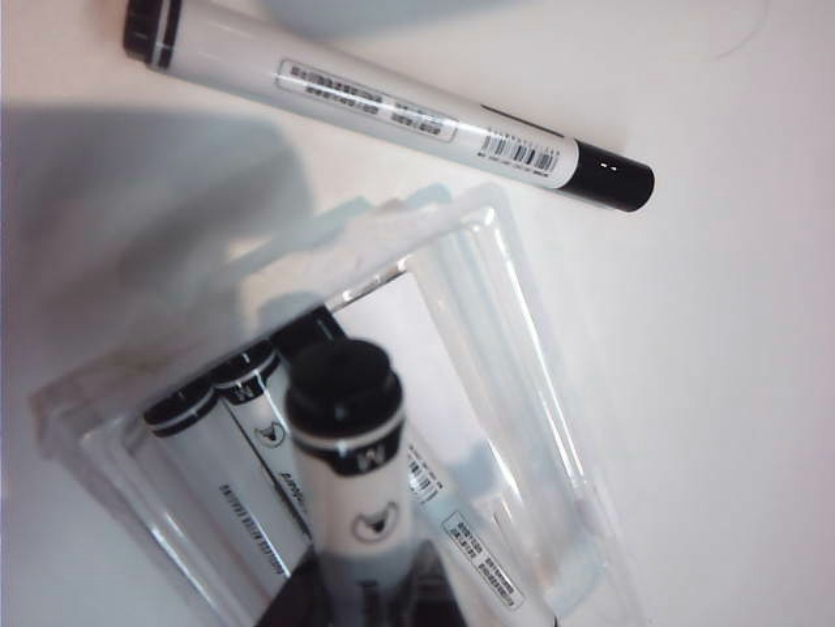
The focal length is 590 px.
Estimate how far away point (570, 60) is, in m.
0.171
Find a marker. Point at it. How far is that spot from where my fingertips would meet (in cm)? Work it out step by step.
Where the fingertips would meet: pixel (369, 543), depth ≈ 9.6 cm
Marker: pixel (192, 39), depth ≈ 11.4 cm
Ahead = object depth - fingertip depth = 11.4 - 9.6 = 1.8 cm
Right of the fingertips ≈ -3.6 cm
Down from the fingertips ≈ -8.9 cm
Distance = √(ahead² + right² + down²) = √(1.8² + (-3.6)² + (-8.9)²) = 9.8 cm
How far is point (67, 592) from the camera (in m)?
0.138
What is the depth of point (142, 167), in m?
0.127
